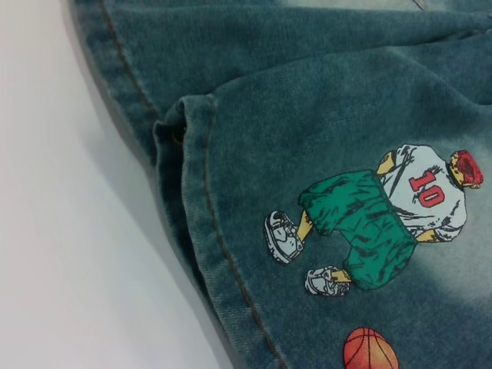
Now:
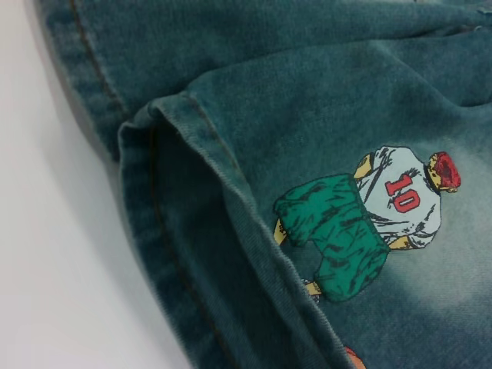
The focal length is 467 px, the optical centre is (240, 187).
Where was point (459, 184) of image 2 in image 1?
[481, 181]
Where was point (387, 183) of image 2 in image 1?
[410, 179]
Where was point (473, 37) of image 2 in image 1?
[485, 38]
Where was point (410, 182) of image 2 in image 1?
[434, 179]
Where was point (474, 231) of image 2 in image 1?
out of view
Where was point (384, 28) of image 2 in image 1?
[398, 35]
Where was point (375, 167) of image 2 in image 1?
[398, 164]
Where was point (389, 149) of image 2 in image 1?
[410, 147]
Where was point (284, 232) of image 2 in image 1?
[310, 222]
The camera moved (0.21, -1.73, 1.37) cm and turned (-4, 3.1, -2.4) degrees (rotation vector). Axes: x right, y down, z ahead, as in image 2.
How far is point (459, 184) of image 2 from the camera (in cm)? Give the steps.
Match in image 1: (481, 181)
Lens distortion: small
With the camera's turn undone = (481, 181) rotated by (4, -3.1, 2.4) degrees = (451, 158)
Shift in y = 158 − 184 = -26 px
Pixels from centre = 158 − 187 = -29 px
Depth = (focal length × move down − pixels from centre × move ahead) ÷ shift = (467 × (-1.73) − (-29) × 1.37) ÷ (-26) = (-807.91 − (-39.73)) ÷ (-26) = -768.18 ÷ (-26) = 29.5 cm
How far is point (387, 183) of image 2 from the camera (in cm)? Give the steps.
Match in image 1: (410, 179)
Lens distortion: small
With the camera's turn undone = (410, 179) rotated by (4, -3.1, 2.4) degrees = (383, 153)
Shift in y = 153 − 183 = -30 px
Pixels from centre = 153 − 187 = -34 px
Depth = (focal length × move down − pixels from centre × move ahead) ÷ shift = (467 × (-1.73) − (-34) × 1.37) ÷ (-30) = (-807.91 − (-46.58)) ÷ (-30) = -761.33 ÷ (-30) = 25.4 cm
